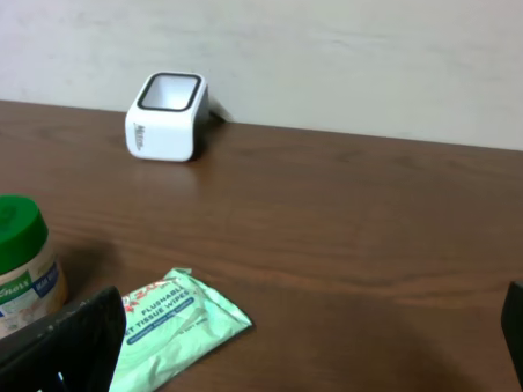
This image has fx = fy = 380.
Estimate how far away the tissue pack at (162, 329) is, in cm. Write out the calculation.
Physical size ≈ 6.3 cm
Edges: (136, 290), (187, 366)
Size in pixels = √((187 − 136)² + (366 − 290)²) = 92 px
Depth = focal length × physical size ÷ size in pixels = 380 × 6.3 ÷ 92 = 26.0 cm
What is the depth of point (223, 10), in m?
0.538
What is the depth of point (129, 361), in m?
0.227
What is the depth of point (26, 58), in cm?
60.4
